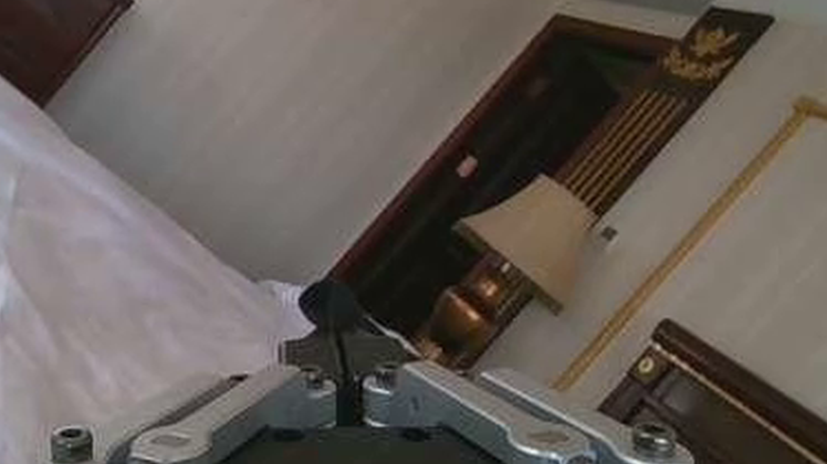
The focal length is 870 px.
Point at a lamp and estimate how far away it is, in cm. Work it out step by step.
Location: (531, 235)
Opposite edges: (481, 352), (542, 177)
Apparent size = sqrt((542 - 481)^2 + (352 - 177)^2) = 185 px
True size: about 60.9 cm
Depth = focal length * true size / apparent size = 870 * 60.9 / 185 = 286.4 cm
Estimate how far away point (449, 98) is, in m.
4.04
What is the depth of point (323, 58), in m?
3.82
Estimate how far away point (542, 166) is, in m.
3.88
